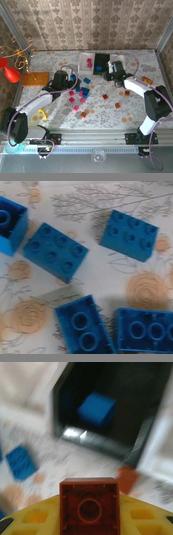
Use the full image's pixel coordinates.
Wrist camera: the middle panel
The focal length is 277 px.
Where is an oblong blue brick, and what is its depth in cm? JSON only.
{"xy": [154, 331], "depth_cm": 22.2}
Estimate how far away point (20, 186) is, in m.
0.276
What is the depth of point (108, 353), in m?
0.206
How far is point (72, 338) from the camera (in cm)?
20.8
